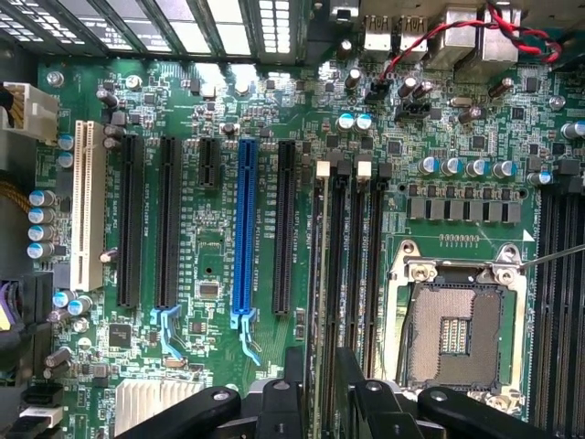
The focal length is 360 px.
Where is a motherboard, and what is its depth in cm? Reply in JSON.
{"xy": [232, 214], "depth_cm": 19.5}
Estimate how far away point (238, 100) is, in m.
0.194
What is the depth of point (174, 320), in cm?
19.4
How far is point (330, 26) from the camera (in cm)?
18.2
